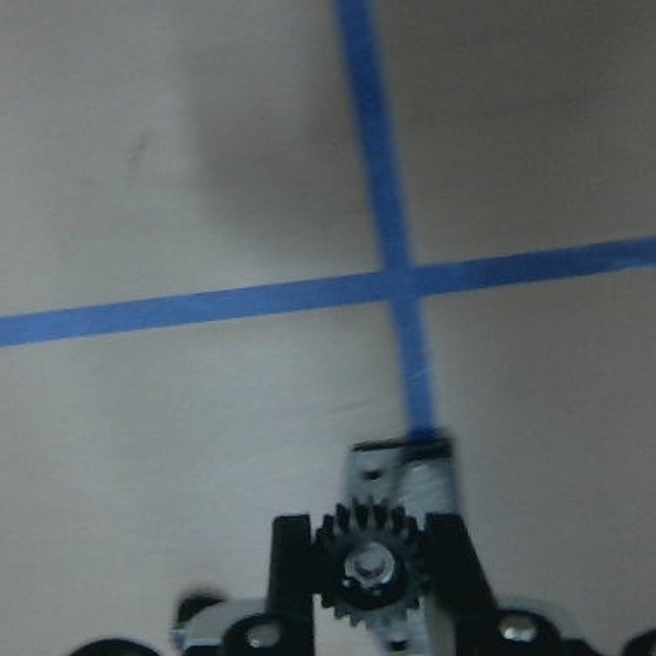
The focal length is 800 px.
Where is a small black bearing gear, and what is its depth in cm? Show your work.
Position in the image: (372, 534)
Edge pixels: (320, 569), (421, 560)
Apparent size = √((421 - 320)² + (569 - 560)²) = 101 px
Physical size ≈ 1.8 cm
Depth = focal length · physical size / apparent size = 800 · 1.8 / 101 = 14.3 cm
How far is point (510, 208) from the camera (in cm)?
24.1
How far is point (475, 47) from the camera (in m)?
0.23
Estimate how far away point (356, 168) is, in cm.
23.7
